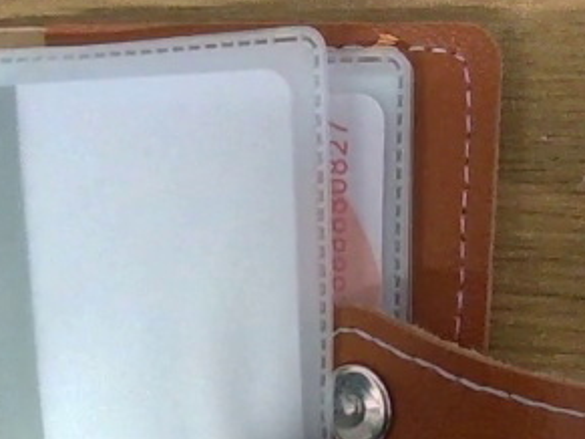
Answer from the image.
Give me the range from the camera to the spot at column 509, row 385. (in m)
It's roughly 0.078 m from the lens.
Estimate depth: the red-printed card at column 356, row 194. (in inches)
Around 3.5 in.
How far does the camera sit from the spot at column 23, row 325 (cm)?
I'd say 10.2 cm.
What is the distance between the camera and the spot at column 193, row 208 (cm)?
The spot at column 193, row 208 sits about 9.3 cm away.
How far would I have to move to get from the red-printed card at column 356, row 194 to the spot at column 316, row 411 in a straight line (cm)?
It comes to 2.5 cm.
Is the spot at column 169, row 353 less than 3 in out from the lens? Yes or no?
no
